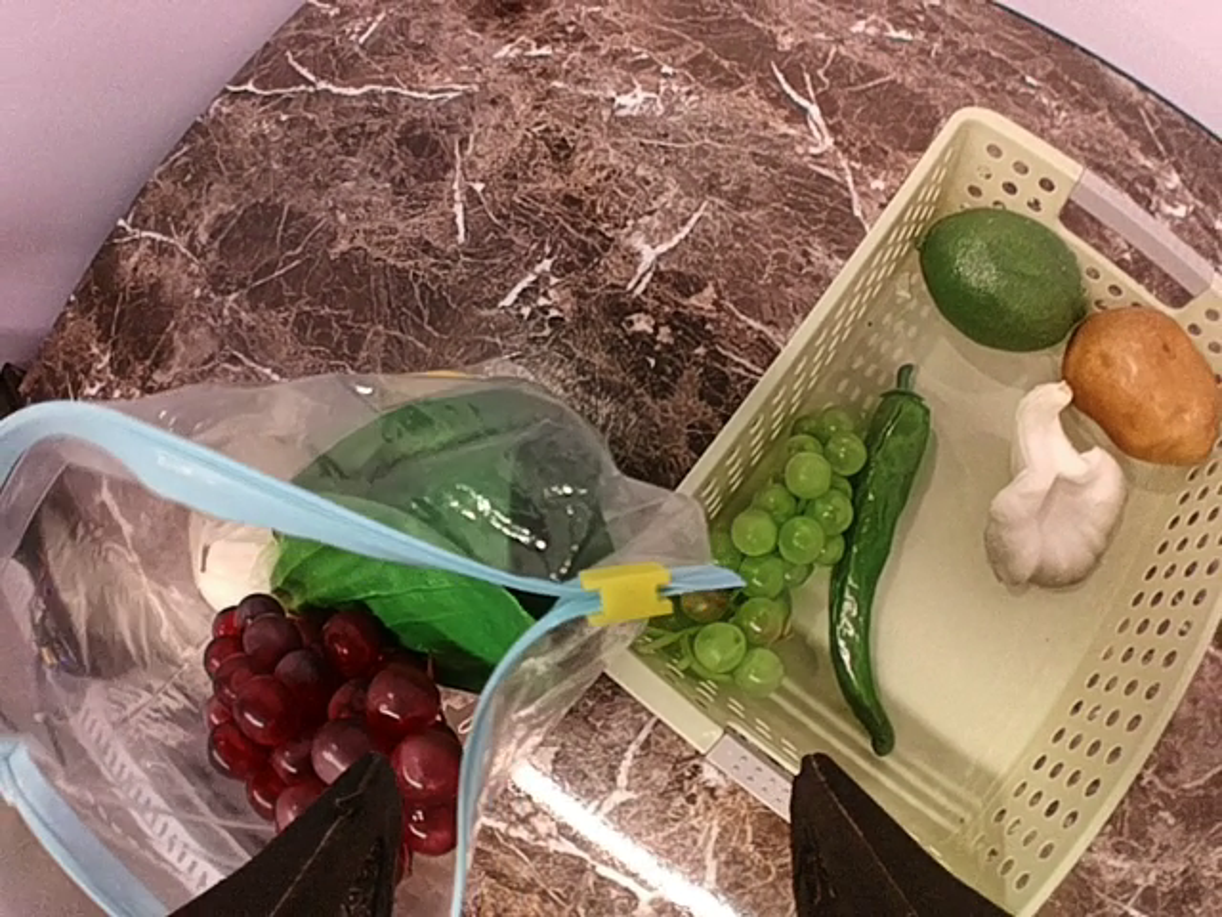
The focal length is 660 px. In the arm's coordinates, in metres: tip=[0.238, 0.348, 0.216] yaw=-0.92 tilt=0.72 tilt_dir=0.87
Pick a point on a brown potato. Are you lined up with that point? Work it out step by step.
Brown potato: pixel (1142, 384)
Going straight down, the gripper lands at: (664, 702)
Error right in the picture ≈ 0.222 m
Error up in the picture ≈ 0.113 m
Picture right, in the arm's axes = (cos(yaw), sin(yaw)) = (cos(-0.92), sin(-0.92)) = (0.606, -0.796)
Picture up, in the arm's axes = (-sin(yaw), cos(yaw)) = (0.796, 0.606)
Move = error right × picture right + error up × picture up = 0.222 × (0.606, -0.796) + 0.113 × (0.796, 0.606) = (0.224, -0.108) m
New position = tip + move = (0.238, 0.348) + (0.224, -0.108) = (0.462, 0.240) m
Distance to move = √(0.224² + (-0.108)²) = 0.249 m
Lined up (within 0.02 m)? 0.249 ≥ 0.02, so no
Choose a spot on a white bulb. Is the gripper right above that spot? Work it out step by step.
White bulb: pixel (1054, 511)
Going straight down, the gripper lands at: (664, 702)
Error right in the picture ≈ 0.174 m
Error up in the picture ≈ 0.064 m
Picture right, in the arm's axes = (cos(yaw), sin(yaw)) = (cos(-0.92), sin(-0.92)) = (0.606, -0.796)
Picture up, in the arm's axes = (-sin(yaw), cos(yaw)) = (0.796, 0.606)
Move = error right × picture right + error up × picture up = 0.174 × (0.606, -0.796) + 0.064 × (0.796, 0.606) = (0.156, -0.100) m
New position = tip + move = (0.238, 0.348) + (0.156, -0.100) = (0.394, 0.248) m
Distance to move = √(0.156² + (-0.100)²) = 0.185 m
Lined up (within 0.02 m)? 0.185 ≥ 0.02, so no
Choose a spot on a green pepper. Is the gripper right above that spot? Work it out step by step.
Green pepper: pixel (875, 545)
Going straight down, the gripper lands at: (664, 702)
Error right in the picture ≈ 0.086 m
Error up in the picture ≈ 0.055 m
Picture right, in the arm's axes = (cos(yaw), sin(yaw)) = (cos(-0.92), sin(-0.92)) = (0.606, -0.796)
Picture up, in the arm's axes = (-sin(yaw), cos(yaw)) = (0.796, 0.606)
Move = error right × picture right + error up × picture up = 0.086 × (0.606, -0.796) + 0.055 × (0.796, 0.606) = (0.096, -0.035) m
New position = tip + move = (0.238, 0.348) + (0.096, -0.035) = (0.334, 0.313) m
Distance to move = √(0.096² + (-0.035)²) = 0.102 m
Lined up (within 0.02 m)? 0.102 ≥ 0.02, so no
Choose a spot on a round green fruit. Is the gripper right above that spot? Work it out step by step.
Round green fruit: pixel (1003, 279)
Going straight down, the gripper lands at: (664, 702)
Error right in the picture ≈ 0.155 m
Error up in the picture ≈ 0.162 m
Picture right, in the arm's axes = (cos(yaw), sin(yaw)) = (cos(-0.92), sin(-0.92)) = (0.606, -0.796)
Picture up, in the arm's axes = (-sin(yaw), cos(yaw)) = (0.796, 0.606)
Move = error right × picture right + error up × picture up = 0.155 × (0.606, -0.796) + 0.162 × (0.796, 0.606) = (0.223, -0.025) m
New position = tip + move = (0.238, 0.348) + (0.223, -0.025) = (0.461, 0.323) m
Distance to move = √(0.223² + (-0.025)²) = 0.224 m
Lined up (within 0.02 m)? 0.224 ≥ 0.02, so no
